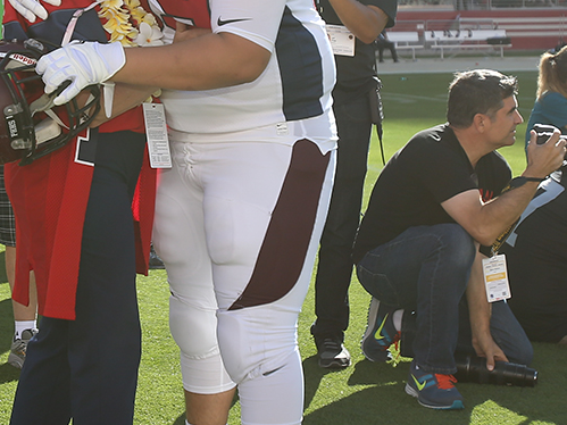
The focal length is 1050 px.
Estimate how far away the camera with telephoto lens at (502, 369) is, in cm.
425.8
